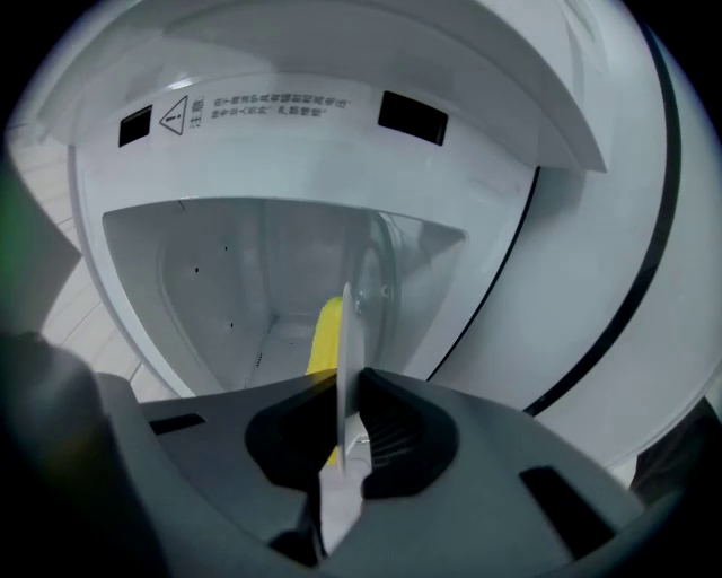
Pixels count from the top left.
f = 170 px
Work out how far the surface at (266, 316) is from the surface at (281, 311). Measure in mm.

43 mm

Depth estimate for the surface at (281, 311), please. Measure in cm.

39.7 cm

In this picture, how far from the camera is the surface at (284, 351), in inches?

13.0 in

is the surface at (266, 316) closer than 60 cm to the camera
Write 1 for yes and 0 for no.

1

